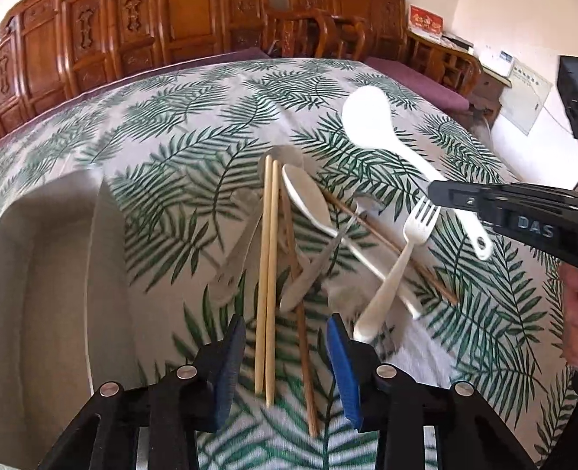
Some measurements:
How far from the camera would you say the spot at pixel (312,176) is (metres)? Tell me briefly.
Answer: Its depth is about 0.245 m.
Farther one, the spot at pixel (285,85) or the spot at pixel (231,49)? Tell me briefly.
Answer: The spot at pixel (231,49), it's more distant.
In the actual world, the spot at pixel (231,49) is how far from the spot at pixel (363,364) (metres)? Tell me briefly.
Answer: Close to 1.263 m.
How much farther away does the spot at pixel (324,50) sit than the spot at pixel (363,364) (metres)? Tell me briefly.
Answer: Roughly 0.542 m farther from the camera.
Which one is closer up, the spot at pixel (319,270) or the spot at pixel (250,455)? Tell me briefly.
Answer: The closer one is the spot at pixel (250,455).
